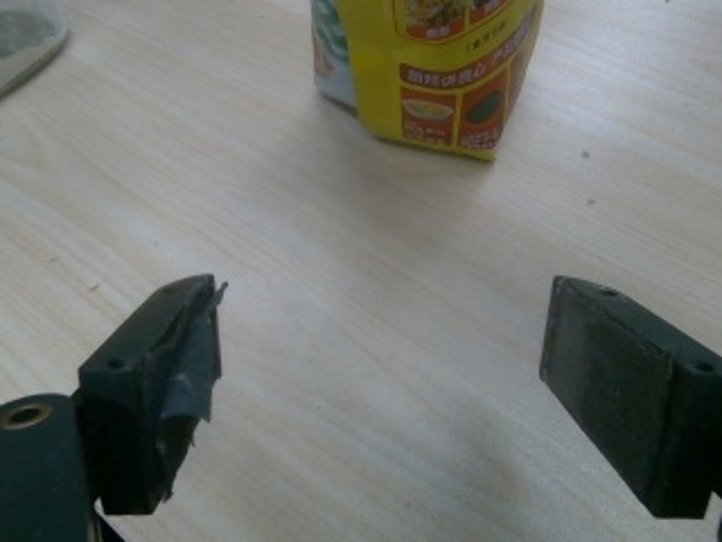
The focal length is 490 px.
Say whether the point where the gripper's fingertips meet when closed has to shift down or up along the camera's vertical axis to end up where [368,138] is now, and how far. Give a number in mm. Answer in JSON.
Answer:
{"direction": "up", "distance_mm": 55}

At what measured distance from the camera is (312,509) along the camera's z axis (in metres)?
0.118

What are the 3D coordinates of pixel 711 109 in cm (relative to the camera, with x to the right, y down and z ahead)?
(12.6, -5.8, 18.2)

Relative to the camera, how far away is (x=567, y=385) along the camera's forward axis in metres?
0.094

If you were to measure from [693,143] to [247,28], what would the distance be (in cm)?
18.3

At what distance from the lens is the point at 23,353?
0.463 ft

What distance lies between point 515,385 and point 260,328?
0.073 metres

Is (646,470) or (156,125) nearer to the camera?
(646,470)

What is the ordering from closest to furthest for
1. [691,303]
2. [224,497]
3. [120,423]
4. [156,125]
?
[120,423], [224,497], [691,303], [156,125]

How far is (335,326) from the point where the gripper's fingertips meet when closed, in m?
0.033

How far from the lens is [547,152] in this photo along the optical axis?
0.174 m

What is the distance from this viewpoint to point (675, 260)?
0.496 ft

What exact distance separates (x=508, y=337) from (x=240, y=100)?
136 millimetres

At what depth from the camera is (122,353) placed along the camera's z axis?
0.064 metres

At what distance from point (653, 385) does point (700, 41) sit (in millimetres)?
193

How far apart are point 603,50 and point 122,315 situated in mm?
205

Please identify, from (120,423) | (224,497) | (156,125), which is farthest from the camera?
(156,125)

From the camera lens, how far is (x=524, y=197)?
165 millimetres

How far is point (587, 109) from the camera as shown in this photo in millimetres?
184

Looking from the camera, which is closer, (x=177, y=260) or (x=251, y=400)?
(x=251, y=400)

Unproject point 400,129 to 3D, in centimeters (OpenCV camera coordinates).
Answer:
(1.3, -4.7, 16.4)

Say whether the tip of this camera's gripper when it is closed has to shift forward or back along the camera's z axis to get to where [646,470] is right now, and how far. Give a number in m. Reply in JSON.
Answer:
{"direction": "back", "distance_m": 0.040}

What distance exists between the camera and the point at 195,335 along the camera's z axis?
0.082 meters

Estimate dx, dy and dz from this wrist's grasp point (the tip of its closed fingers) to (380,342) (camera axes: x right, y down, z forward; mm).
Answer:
(2, 14, 27)

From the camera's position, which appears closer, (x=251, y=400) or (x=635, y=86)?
(x=251, y=400)

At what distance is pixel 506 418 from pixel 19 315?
148mm

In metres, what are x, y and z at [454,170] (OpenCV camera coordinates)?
(0.032, -0.035, 0.171)
